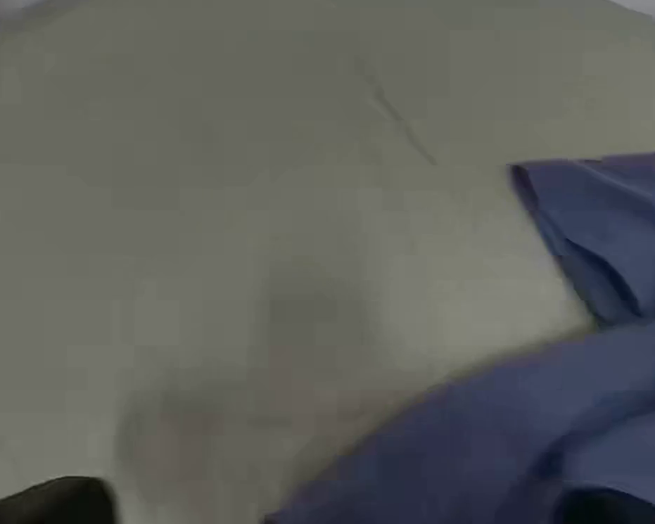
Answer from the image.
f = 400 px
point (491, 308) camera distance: 0.14 meters
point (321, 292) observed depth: 0.14 meters
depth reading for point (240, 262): 0.15 meters
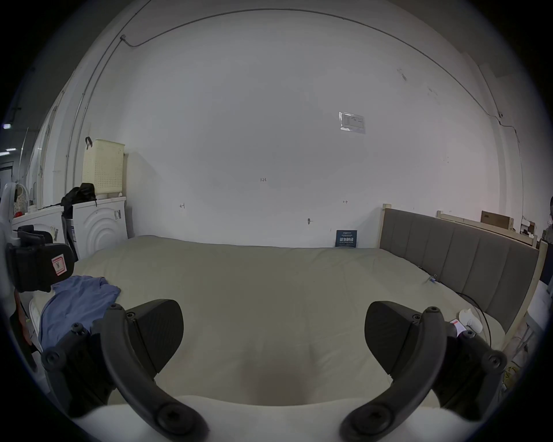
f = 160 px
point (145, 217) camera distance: 1.15 meters
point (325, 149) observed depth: 1.07 meters
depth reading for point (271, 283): 0.63 meters
